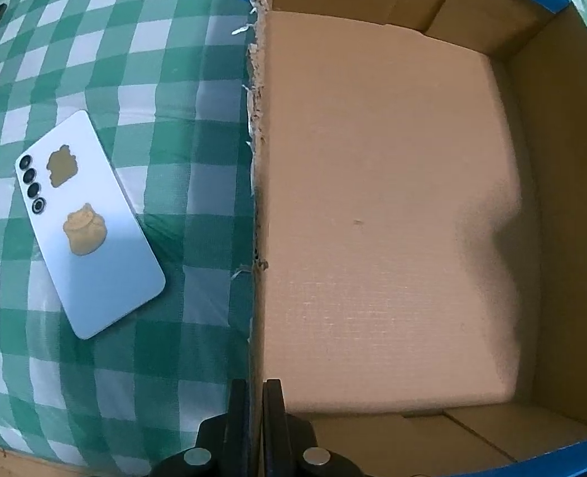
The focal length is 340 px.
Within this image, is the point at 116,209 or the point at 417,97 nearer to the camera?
the point at 116,209

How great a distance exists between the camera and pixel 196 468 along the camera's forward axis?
0.203 ft

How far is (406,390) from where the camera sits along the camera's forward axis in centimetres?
18.3

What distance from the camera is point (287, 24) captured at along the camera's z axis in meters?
0.215

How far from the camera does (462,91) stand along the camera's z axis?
222 millimetres

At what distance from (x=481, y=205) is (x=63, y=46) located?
13.44 inches

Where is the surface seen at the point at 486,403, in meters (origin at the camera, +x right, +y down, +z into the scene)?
(0.136, 0.103, 0.186)

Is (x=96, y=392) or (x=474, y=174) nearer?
(x=96, y=392)

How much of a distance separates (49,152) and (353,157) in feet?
0.673

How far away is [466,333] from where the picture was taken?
19.2 centimetres

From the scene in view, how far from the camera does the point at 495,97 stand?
225mm

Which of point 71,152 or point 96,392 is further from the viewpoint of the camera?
point 71,152

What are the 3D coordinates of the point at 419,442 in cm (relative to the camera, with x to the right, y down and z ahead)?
(6.9, 10.0, 14.4)

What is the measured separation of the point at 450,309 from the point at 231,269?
0.135 meters

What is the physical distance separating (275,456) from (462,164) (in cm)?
21.2

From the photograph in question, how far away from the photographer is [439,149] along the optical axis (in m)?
0.210

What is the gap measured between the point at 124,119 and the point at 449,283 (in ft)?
0.769

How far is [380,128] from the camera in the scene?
20.8cm

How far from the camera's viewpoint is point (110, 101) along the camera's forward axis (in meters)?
0.203

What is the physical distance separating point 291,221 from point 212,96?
101 mm

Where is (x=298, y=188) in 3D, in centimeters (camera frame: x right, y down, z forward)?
(0.3, -2.9, 19.7)
